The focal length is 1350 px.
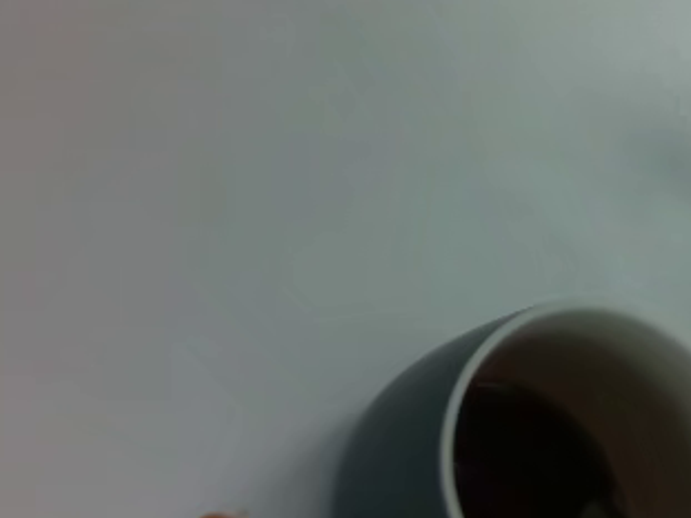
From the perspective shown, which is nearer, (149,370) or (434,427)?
(434,427)

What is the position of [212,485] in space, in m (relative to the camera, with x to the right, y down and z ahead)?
(-0.035, 0.059, 0.359)

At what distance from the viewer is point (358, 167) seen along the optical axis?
40.3cm

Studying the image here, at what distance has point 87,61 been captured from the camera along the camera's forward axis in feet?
1.285

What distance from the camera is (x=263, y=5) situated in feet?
1.356

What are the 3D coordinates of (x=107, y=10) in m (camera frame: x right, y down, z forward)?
(-0.068, -0.072, 0.399)

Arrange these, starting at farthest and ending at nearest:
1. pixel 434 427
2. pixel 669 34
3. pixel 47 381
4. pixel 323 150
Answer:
pixel 669 34 → pixel 323 150 → pixel 47 381 → pixel 434 427

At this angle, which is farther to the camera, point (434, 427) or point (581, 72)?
point (581, 72)

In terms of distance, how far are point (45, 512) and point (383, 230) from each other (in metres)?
0.123

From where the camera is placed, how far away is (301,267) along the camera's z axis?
38.7cm

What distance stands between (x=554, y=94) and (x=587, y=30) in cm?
2.9

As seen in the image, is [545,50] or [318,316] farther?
[545,50]

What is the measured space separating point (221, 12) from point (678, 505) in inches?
7.70

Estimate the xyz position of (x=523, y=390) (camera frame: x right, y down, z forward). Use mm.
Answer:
(49, 36, 370)

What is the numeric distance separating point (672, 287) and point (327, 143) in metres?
0.116

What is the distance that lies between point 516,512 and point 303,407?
0.066 metres

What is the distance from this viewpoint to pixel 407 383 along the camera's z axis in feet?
1.126

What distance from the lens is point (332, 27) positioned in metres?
0.417

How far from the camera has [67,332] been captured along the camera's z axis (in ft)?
1.191

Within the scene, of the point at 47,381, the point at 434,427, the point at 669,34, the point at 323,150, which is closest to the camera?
the point at 434,427

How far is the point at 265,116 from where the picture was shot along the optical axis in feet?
1.314

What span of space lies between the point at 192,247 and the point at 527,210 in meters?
0.104

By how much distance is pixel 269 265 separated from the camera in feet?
1.261
